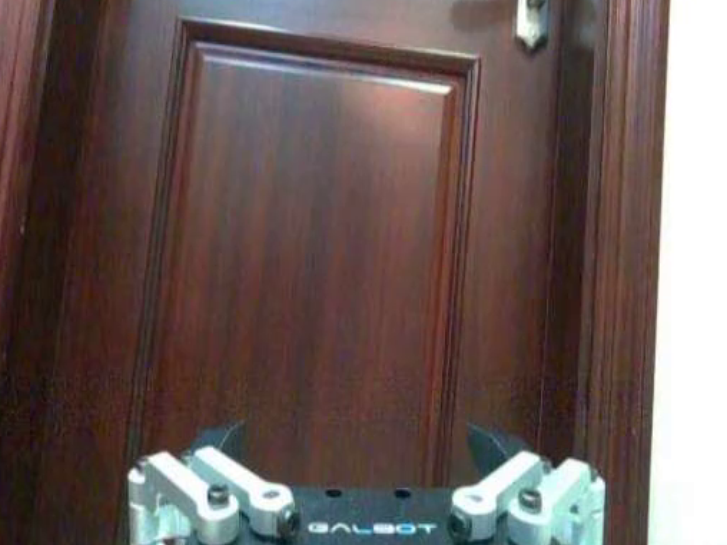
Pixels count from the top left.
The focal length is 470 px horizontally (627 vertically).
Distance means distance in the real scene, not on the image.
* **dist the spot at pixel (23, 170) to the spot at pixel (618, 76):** 73 centimetres
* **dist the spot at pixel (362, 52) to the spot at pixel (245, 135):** 20 centimetres
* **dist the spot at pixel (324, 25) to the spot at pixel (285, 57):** 7 centimetres
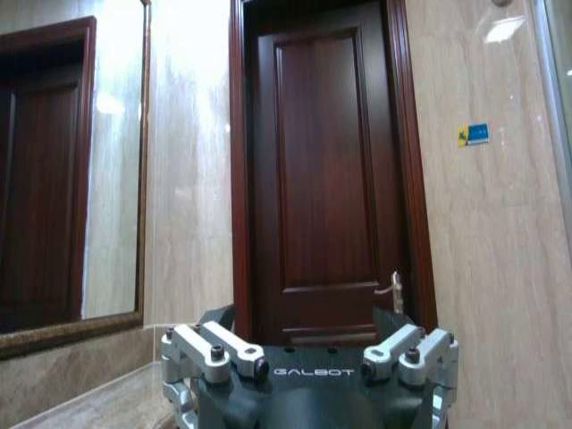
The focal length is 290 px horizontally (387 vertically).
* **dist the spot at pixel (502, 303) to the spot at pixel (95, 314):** 173 centimetres
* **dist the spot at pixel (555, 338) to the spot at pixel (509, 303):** 17 centimetres
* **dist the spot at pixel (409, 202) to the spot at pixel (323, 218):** 38 centimetres
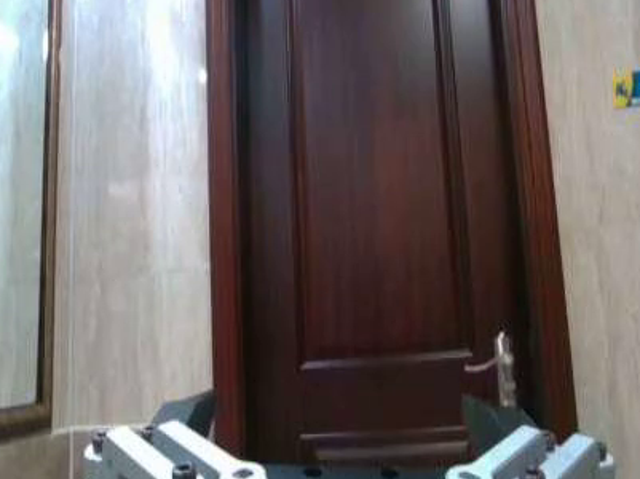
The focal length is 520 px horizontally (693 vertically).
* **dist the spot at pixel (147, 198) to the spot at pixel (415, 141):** 72 centimetres
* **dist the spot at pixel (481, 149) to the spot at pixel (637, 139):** 35 centimetres
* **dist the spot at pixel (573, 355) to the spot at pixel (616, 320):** 11 centimetres
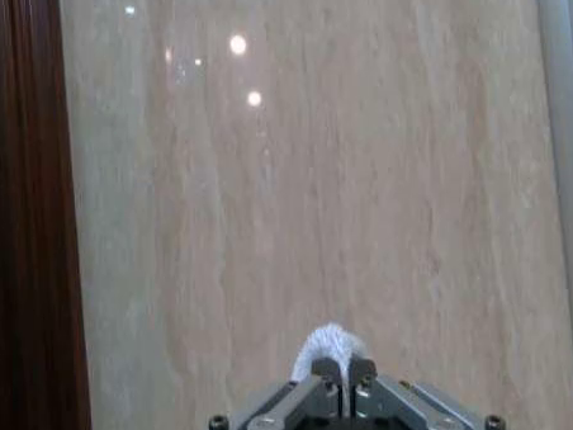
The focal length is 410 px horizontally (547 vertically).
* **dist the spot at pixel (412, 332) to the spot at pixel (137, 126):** 32 centimetres
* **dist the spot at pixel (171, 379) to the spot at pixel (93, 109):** 22 centimetres
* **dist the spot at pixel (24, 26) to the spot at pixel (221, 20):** 19 centimetres
